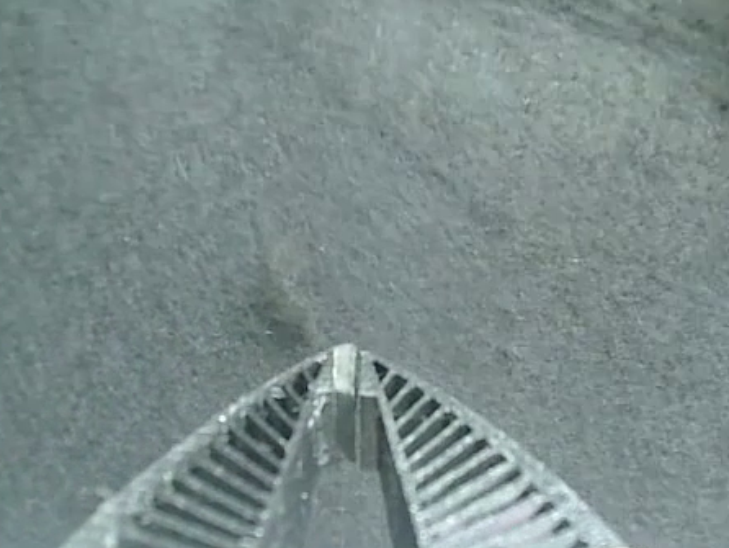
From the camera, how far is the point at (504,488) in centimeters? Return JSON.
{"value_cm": 9.2}
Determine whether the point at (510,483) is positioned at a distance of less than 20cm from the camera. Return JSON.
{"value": true}
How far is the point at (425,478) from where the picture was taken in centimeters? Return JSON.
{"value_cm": 9.6}
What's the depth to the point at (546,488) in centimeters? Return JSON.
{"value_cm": 9.2}
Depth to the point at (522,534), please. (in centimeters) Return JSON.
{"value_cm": 8.5}
